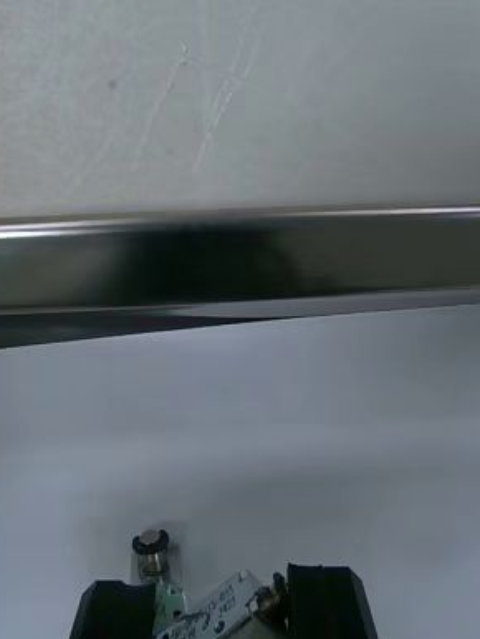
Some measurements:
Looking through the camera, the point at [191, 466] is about 126 mm away.
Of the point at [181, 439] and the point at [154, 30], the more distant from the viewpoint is the point at [181, 439].
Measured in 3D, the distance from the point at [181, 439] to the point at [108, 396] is 16 mm.
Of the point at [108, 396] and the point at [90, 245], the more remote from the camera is the point at [108, 396].
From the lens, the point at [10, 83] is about 102 mm away.
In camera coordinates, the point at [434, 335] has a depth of 124 mm.
